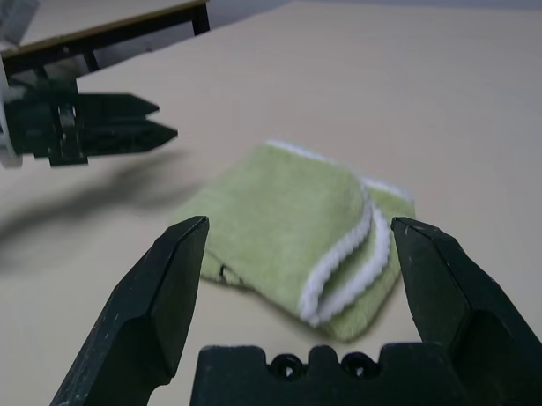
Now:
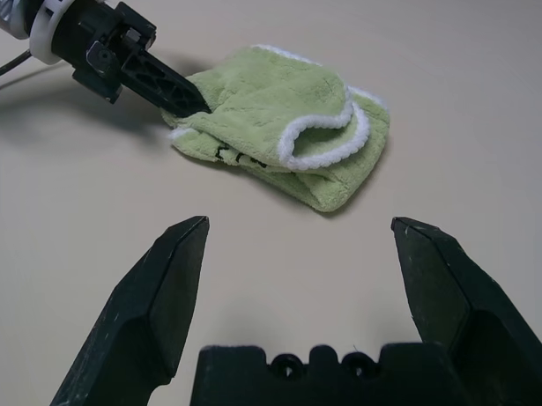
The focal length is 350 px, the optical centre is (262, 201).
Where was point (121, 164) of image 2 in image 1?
hidden
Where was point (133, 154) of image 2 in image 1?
hidden
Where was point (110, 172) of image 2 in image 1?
hidden
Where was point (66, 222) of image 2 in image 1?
hidden
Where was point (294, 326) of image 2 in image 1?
out of view
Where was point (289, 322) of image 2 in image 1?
out of view
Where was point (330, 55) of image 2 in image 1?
[345, 130]
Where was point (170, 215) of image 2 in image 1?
hidden
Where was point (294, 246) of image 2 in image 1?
hidden
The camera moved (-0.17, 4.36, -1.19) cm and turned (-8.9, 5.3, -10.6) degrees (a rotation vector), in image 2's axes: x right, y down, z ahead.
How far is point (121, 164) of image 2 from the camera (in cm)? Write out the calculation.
Match in image 1: hidden, so can't triangulate
Estimated depth ≈ 24.6 cm
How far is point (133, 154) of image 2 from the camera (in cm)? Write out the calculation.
Match in image 1: hidden, so can't triangulate
Estimated depth ≈ 25.4 cm
